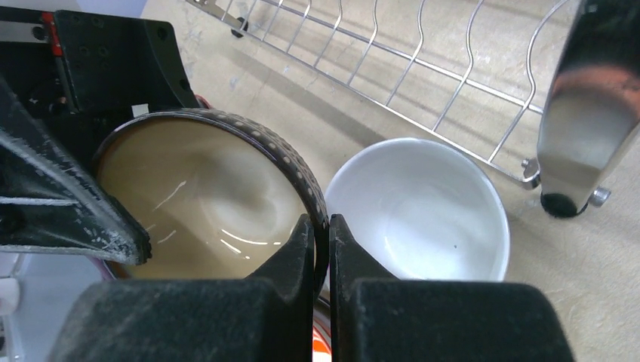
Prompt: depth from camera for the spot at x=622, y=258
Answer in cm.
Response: 17.6 centimetres

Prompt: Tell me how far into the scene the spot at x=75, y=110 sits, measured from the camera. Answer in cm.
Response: 17.6 centimetres

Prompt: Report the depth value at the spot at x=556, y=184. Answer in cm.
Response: 13.1 centimetres

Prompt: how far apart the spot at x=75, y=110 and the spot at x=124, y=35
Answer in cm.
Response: 5.2 centimetres

